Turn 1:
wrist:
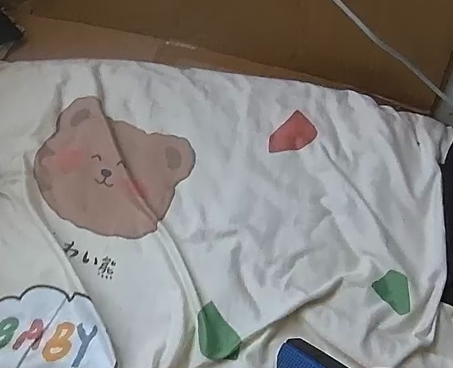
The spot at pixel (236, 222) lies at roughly 21.7 inches from the camera.
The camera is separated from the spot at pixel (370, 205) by 22.3 inches.
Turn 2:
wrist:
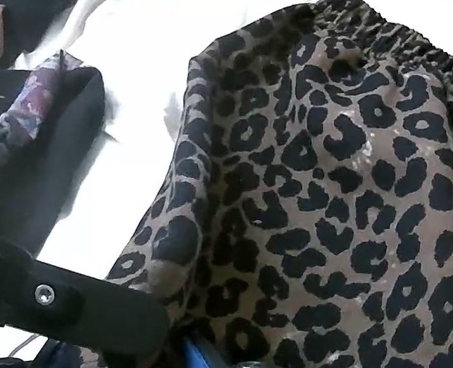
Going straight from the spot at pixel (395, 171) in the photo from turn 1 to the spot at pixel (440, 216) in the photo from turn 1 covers 3.2 inches.
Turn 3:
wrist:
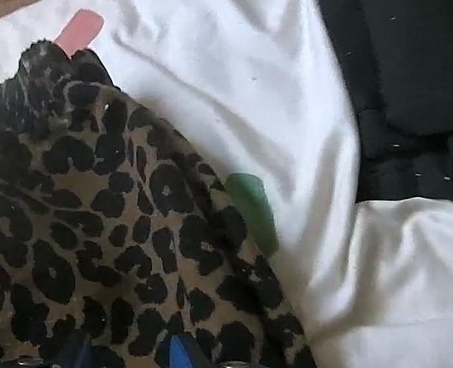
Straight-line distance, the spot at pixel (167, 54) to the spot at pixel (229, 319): 8.5 inches.
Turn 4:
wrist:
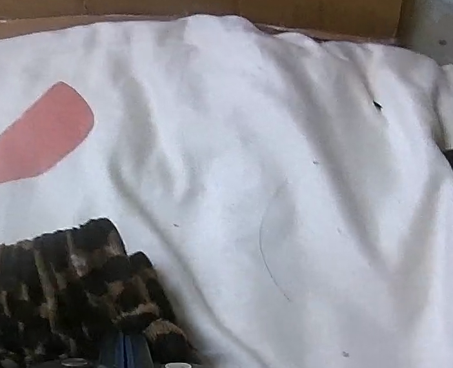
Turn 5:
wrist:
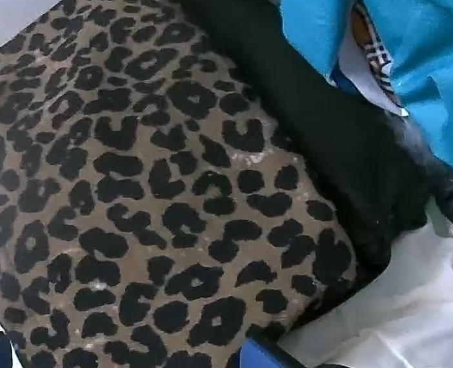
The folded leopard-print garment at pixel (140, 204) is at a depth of 9.6 inches.
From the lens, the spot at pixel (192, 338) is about 8.2 inches away.
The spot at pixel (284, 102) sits 12.1 inches from the camera.
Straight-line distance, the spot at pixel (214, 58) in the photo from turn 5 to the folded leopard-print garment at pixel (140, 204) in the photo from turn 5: 4.7 inches.
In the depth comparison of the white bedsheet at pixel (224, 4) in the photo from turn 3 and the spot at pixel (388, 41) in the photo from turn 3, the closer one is the spot at pixel (388, 41) in the photo from turn 3.
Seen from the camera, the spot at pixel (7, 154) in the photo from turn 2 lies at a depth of 13.0 inches.
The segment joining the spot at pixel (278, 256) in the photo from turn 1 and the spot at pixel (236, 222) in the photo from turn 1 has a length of 2.5 inches.
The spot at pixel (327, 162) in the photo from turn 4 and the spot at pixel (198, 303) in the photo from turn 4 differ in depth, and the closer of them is the spot at pixel (198, 303) in the photo from turn 4.
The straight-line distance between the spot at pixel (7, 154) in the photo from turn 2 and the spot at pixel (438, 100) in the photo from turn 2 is 11.8 inches.
